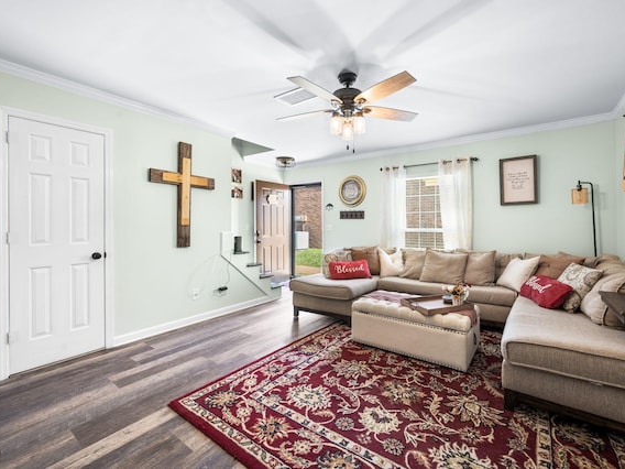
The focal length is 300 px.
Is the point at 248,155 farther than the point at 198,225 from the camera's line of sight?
Yes

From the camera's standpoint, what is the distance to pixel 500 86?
2.74m

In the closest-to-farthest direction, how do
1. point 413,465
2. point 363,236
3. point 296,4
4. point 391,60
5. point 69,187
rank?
point 413,465 < point 296,4 < point 391,60 < point 69,187 < point 363,236

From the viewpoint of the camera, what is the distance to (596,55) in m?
2.22

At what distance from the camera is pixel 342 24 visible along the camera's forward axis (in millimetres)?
1936

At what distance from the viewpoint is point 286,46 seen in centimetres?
219

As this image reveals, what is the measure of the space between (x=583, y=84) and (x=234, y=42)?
10.2 feet

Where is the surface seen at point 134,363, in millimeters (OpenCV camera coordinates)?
(-1577, 1154, 2758)

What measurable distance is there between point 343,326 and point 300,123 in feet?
8.48

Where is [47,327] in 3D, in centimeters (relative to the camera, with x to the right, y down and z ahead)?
(-235, 83, 279)

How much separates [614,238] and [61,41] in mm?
5696

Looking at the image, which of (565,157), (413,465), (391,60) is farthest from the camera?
(565,157)

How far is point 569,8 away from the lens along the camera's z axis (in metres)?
1.73

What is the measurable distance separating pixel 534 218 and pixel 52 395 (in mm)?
5304

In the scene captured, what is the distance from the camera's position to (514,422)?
1772 millimetres

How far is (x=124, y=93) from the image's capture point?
305 cm

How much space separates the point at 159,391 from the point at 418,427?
6.04ft

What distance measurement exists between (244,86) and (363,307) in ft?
7.88

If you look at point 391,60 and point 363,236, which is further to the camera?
point 363,236

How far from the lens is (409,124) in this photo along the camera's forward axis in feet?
12.4

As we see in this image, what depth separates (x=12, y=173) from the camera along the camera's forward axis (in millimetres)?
2605

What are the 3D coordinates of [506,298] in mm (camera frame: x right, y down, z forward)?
(2140, 709, 3196)
